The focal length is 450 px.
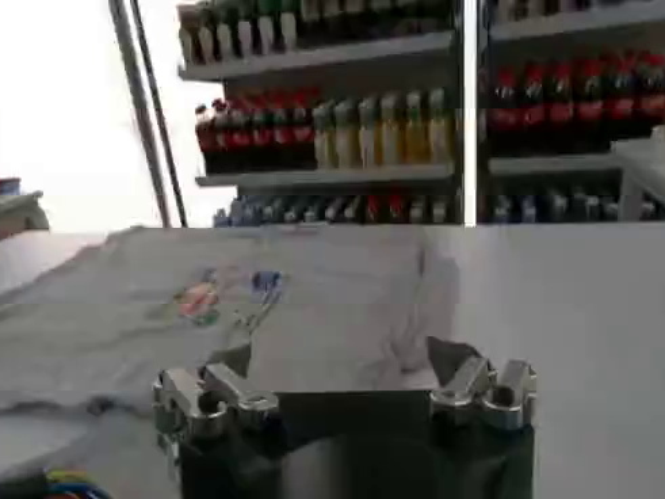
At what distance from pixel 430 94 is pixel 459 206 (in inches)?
13.69

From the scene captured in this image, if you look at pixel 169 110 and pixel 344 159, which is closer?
pixel 344 159

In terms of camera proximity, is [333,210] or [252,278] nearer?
[252,278]

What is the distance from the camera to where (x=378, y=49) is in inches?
50.82

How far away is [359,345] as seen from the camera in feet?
1.320

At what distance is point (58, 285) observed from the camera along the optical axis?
0.615m

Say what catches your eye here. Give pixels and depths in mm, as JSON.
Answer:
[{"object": "shirt", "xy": [137, 332], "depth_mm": 465}]

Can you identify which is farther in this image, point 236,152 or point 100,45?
point 100,45

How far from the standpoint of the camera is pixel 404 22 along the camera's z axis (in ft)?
4.290

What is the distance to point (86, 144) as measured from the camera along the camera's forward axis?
8.180ft

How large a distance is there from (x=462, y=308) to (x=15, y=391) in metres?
0.415

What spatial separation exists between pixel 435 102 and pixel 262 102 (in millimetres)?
583

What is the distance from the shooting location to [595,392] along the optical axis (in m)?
0.314

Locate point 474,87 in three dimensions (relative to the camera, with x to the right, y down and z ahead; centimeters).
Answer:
(35.6, -40.5, 113.2)

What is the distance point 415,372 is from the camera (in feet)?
1.178

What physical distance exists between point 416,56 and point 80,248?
1294 millimetres

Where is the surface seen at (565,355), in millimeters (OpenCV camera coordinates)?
(186, 85, 355)

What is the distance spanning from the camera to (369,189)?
1.622m
